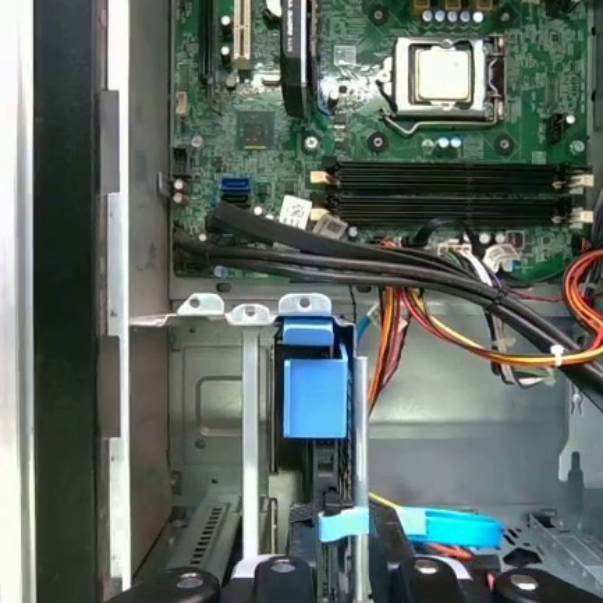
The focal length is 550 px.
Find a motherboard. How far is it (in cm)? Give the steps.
Location: (359, 106)
Edge pixels: (174, 121), (587, 125)
Size in pixels = sqrt((587 - 174)**2 + (125 - 121)**2) = 413 px
Physical size ~ 24.5 cm
Depth = focal length * physical size / size in pixels = 550 * 24.5 / 413 = 32.6 cm
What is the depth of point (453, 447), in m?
0.341
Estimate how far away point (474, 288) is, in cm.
26.3
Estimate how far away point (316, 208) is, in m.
0.311
